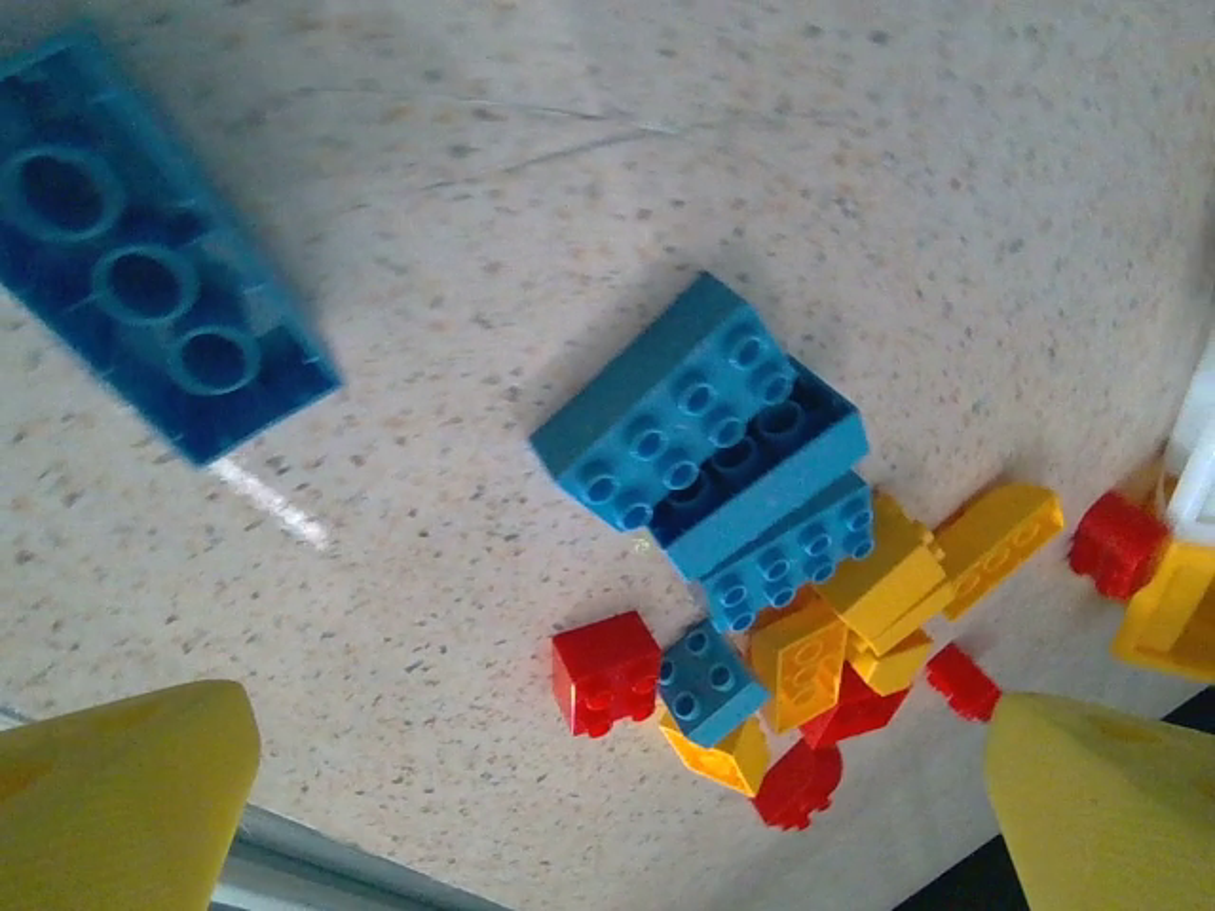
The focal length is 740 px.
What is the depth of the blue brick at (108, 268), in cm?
11.2
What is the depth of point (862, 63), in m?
0.17
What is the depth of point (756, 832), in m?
0.43
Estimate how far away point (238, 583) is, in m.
0.18
